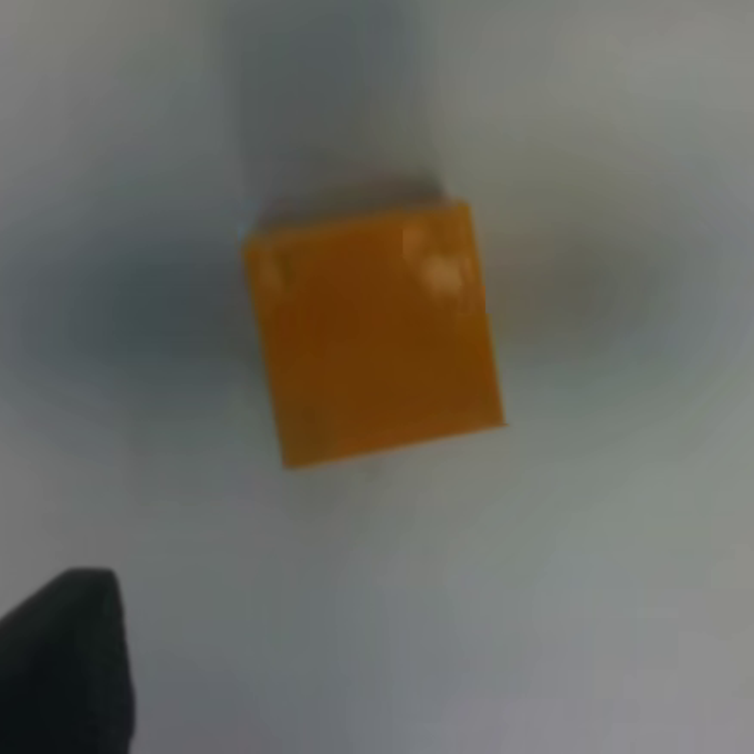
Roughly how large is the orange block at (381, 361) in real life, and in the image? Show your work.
Actual size ≈ 4.2 cm
Endpoints: (353, 217), (398, 445)
Apparent size = sqrt((398 - 353)^2 + (445 - 217)^2) = 232 px
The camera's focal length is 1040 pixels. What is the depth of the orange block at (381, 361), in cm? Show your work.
Depth = focal length * actual size / apparent size = 1040 * 4.2 / 232 = 18.8 cm
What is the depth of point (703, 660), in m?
0.24
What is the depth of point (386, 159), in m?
0.21
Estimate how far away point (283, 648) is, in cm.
23.3
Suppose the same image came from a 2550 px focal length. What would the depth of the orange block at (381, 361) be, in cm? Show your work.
Depth = focal length * actual size / apparent size = 2550 * 4.2 / 232 = 46.2 cm
